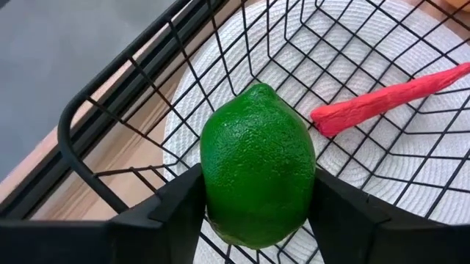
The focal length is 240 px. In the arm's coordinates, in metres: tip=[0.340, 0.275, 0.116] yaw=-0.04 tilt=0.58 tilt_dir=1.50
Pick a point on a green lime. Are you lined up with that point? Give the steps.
Green lime: at (256, 165)
Going straight down, the gripper lands at: (258, 175)
Offset right in the image ≈ -0.004 m
Offset up in the image ≈ 0.001 m
Image right, in the arm's axes = (cos(yaw), sin(yaw)) = (cos(-0.04), sin(-0.04)) = (0.999, -0.040)
Image up, in the arm's axes = (-sin(yaw), cos(yaw)) = (0.040, 0.999)
Move = offset right × image right + offset up × image up = -0.004 × (0.999, -0.040) + 0.001 × (0.040, 0.999) = (-0.004, 0.001) m
New position = tip + move = (0.340, 0.275) + (-0.004, 0.001) = (0.336, 0.276) m
Length of the move = √((-0.004)² + 0.001²) = 0.004 m
Lined up (within 0.02 m)? 0.004 < 0.02, so yes
